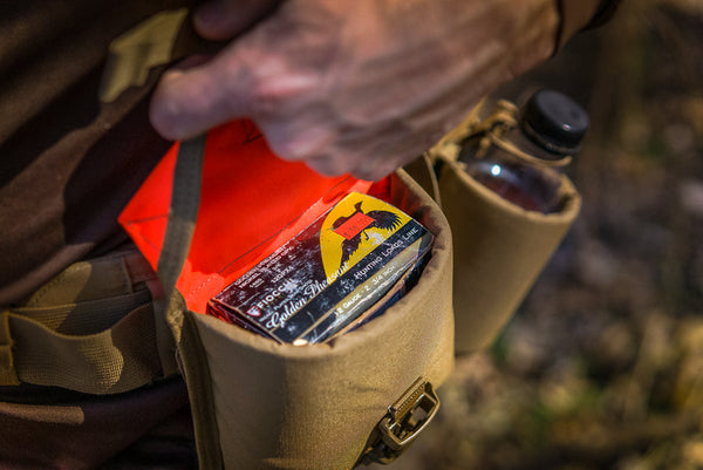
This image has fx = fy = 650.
Give the 3D distance separating the shotgun shell box at (329,274) and the black bottle cap at (554,122). Round it.
Answer:
18 centimetres.
Could you estimate how far the shotgun shell box at (329,274) is from the camera? Round it.
Answer:
30 centimetres.
Which of the canvas shell bag at (490,238) and the metal buckle is at the front, depth-wise?
Answer:
The metal buckle.
Ranking the spot at (1,372) and the black bottle cap by distance from the camera, which comes out farther?
Answer:
The black bottle cap.
What distance is the plastic water bottle from the camera at? Round it.
Answer:
41 centimetres.
